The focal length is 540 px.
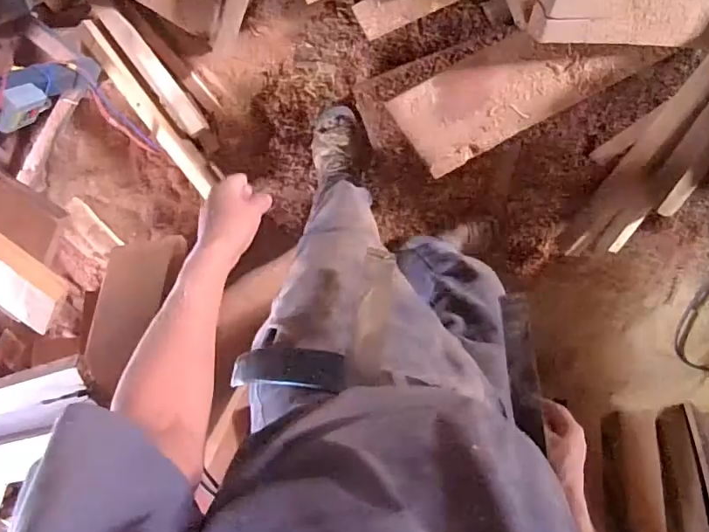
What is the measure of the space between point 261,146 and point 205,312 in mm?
854

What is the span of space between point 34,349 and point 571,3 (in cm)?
167.1

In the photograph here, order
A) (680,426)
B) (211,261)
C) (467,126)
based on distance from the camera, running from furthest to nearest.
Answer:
1. (680,426)
2. (467,126)
3. (211,261)

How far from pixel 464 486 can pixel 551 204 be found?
113.3 cm

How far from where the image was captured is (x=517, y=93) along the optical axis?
970 mm

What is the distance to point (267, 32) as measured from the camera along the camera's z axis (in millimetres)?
1188

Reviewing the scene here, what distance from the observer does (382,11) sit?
3.560ft

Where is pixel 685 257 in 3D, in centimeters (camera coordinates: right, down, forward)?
(87.6, -3.1, 124.0)

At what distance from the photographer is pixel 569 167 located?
129.0 centimetres

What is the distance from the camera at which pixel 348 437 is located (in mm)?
368

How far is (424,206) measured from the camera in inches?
53.84

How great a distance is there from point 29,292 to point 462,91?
2.617 ft

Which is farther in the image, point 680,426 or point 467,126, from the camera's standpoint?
point 680,426

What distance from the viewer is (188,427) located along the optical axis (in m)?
0.38

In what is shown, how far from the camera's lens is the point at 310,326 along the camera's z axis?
53.9cm

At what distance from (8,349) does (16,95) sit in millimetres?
1135

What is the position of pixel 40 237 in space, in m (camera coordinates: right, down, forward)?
(-0.359, -0.036, 0.540)

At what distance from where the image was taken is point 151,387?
1.298 feet

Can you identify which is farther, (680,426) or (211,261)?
(680,426)

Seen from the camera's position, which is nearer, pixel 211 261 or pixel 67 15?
pixel 211 261

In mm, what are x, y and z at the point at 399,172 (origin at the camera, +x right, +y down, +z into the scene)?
(106, -225, 1281)

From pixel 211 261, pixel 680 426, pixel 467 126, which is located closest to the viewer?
pixel 211 261

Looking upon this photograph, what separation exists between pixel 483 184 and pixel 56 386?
1.09 m
